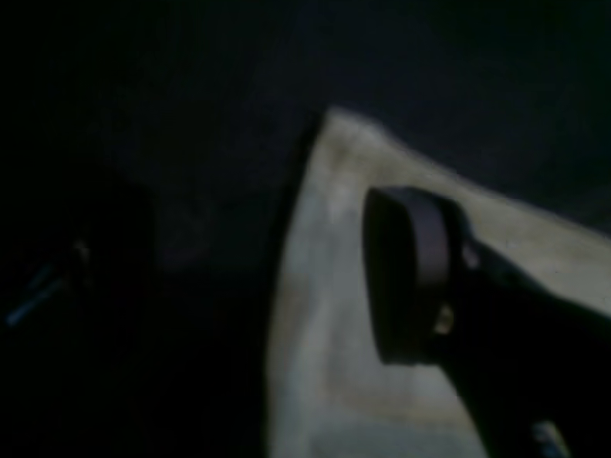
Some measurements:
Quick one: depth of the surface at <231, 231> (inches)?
Roughly 5.0 inches from the viewpoint.

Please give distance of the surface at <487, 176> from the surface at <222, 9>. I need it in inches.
Roughly 4.1 inches in a straight line.

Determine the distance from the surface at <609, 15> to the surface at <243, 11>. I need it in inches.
roughly 5.6 inches

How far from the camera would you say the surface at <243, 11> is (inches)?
I'd estimate 4.8 inches.

